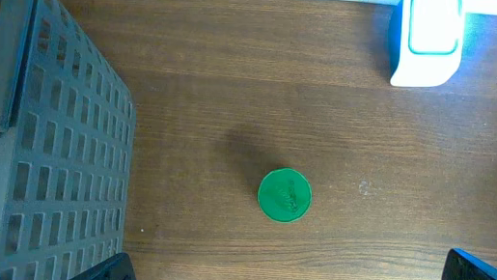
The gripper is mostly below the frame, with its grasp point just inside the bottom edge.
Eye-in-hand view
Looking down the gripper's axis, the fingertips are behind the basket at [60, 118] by 17.0 centimetres.
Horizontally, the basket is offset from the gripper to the left.
